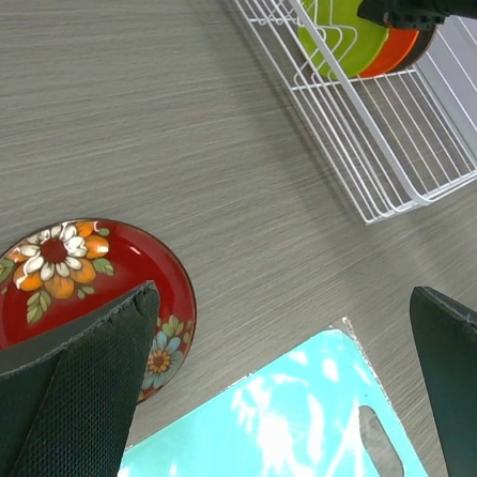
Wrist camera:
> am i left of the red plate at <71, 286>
No.
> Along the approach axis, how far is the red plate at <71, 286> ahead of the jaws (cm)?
10.4 centimetres.
